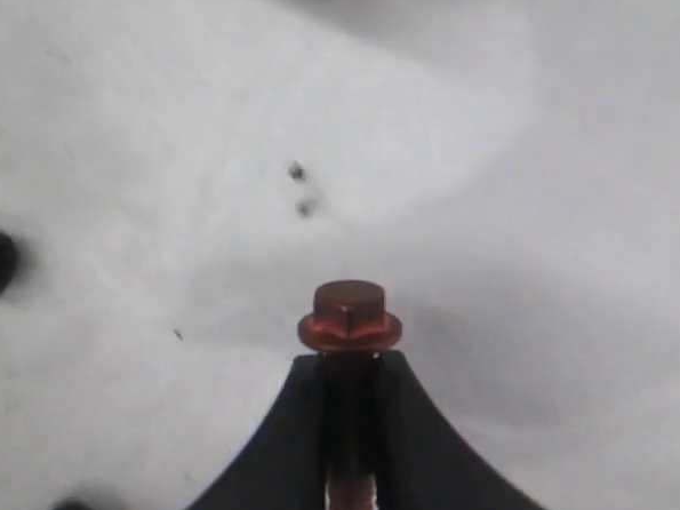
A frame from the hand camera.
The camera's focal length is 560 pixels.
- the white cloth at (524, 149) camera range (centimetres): 14.7
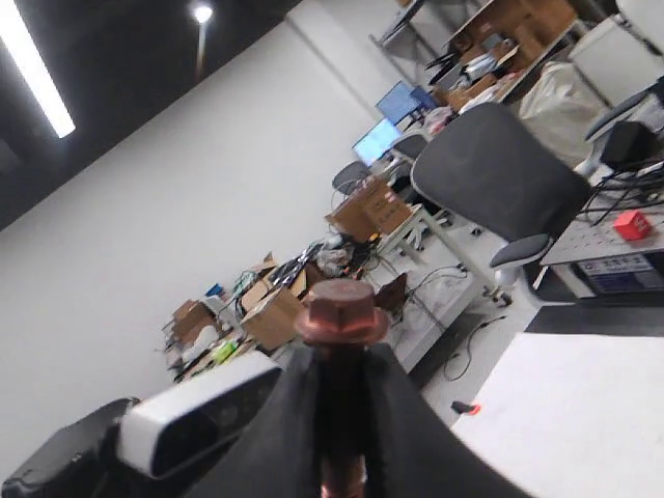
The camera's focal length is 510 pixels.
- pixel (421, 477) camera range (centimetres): 6.9
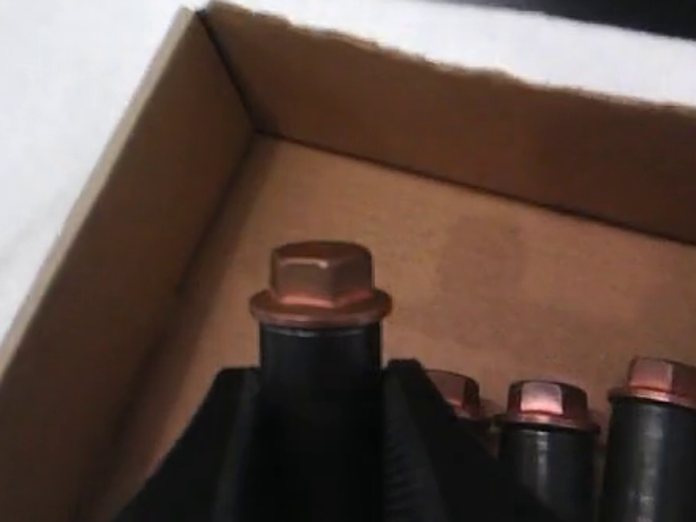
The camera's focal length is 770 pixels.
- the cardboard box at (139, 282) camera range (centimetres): 16.7
